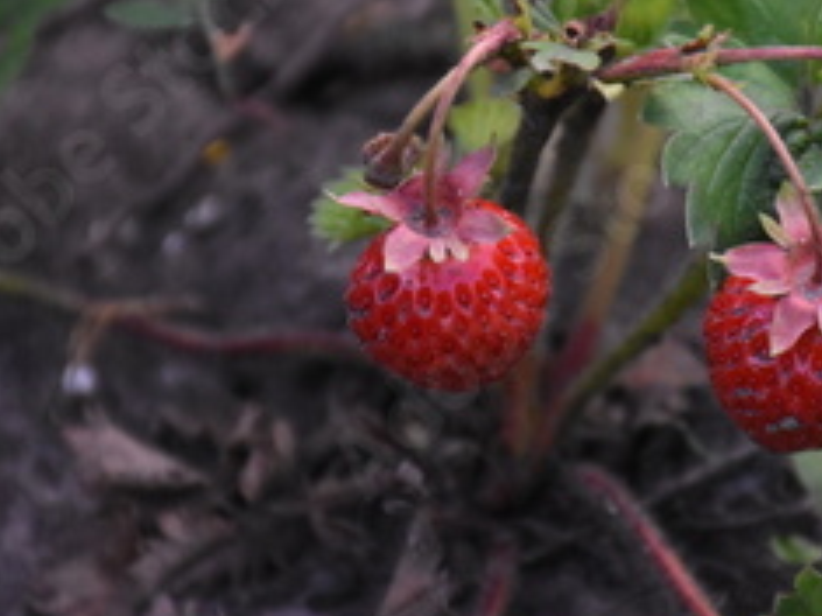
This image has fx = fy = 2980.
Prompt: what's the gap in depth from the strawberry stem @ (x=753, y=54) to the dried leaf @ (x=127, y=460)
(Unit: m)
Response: The dried leaf @ (x=127, y=460) is 0.066 m farther back.

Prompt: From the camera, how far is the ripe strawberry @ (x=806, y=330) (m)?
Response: The ripe strawberry @ (x=806, y=330) sits about 0.278 m away.

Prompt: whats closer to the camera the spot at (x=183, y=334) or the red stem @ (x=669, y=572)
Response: The red stem @ (x=669, y=572) sits closer.

